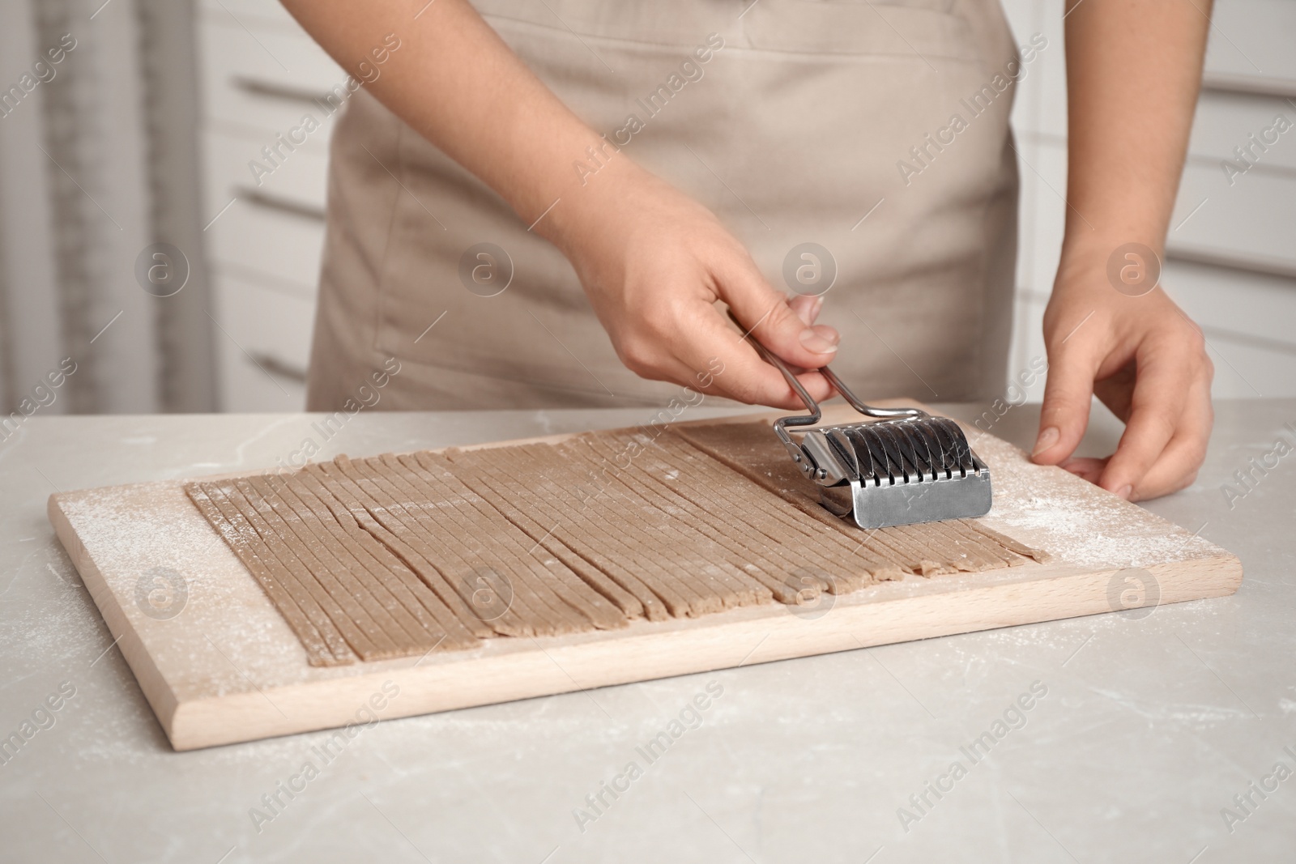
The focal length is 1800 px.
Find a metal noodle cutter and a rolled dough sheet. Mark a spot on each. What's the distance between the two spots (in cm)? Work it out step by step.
Metal noodle cutter: at (884, 460), depth ≈ 81.5 cm
Rolled dough sheet: at (555, 539), depth ≈ 79.7 cm
Gap in the image plane ≈ 15.2 cm
Depth gap = 81.5 − 79.7 = 1.8 cm
Total distance = √(gap in the image plane² + depth gap²) = √(15.2² + 1.8²) = 15.3 cm
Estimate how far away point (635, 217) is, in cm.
89.9
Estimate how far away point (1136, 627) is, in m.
0.765
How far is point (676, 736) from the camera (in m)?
0.680
